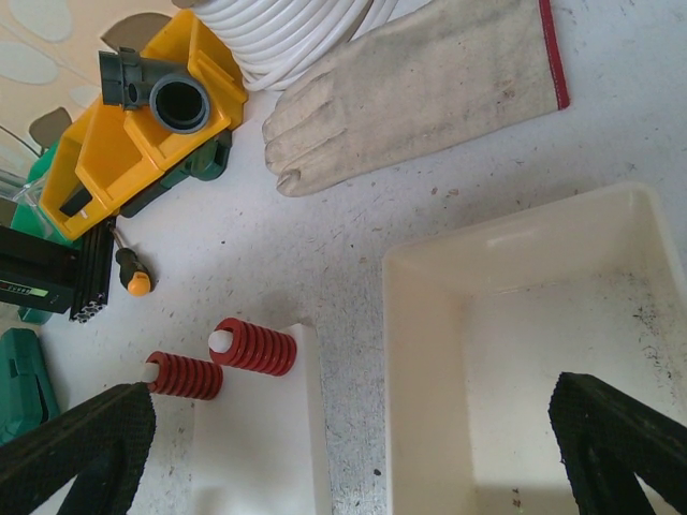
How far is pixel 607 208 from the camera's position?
0.517 ft

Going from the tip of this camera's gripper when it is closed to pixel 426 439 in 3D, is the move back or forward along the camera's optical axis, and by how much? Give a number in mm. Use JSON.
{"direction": "forward", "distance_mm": 88}

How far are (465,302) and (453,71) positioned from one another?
0.529 feet

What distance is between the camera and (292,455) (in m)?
0.262

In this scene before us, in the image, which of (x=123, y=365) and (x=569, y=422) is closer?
(x=569, y=422)

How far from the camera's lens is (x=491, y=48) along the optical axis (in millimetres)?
274

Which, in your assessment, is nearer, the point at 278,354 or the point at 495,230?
the point at 495,230

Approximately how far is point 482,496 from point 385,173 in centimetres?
21.5

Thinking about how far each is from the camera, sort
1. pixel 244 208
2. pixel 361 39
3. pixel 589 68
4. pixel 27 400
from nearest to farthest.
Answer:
1. pixel 589 68
2. pixel 361 39
3. pixel 244 208
4. pixel 27 400

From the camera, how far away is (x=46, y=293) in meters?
0.569

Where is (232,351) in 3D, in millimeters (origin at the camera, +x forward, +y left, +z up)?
(253, 66, -58)

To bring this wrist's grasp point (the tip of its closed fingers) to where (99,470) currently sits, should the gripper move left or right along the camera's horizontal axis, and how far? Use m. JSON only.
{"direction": "left", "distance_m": 0.049}

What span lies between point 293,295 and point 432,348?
150mm

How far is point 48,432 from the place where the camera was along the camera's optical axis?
0.067 metres

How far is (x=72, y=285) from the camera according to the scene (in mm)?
581

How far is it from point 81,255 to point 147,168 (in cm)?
20.0

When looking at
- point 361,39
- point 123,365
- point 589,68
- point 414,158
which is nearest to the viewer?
point 589,68

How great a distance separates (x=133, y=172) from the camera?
513mm

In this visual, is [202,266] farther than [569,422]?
Yes

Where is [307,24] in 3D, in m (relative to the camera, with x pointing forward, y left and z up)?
(0.363, 0.029, 0.203)

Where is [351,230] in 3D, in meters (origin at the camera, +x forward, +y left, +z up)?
(0.317, -0.008, 0.019)

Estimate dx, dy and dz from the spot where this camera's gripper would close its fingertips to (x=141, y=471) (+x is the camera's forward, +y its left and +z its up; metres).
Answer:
(-0.004, 0.045, -0.015)

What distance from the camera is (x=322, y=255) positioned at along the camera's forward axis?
32.6cm

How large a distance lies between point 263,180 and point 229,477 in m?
0.259

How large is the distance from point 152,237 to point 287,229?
0.240 metres

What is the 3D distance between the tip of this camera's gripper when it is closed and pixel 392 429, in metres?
0.084

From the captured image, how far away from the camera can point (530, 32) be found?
26.0 cm
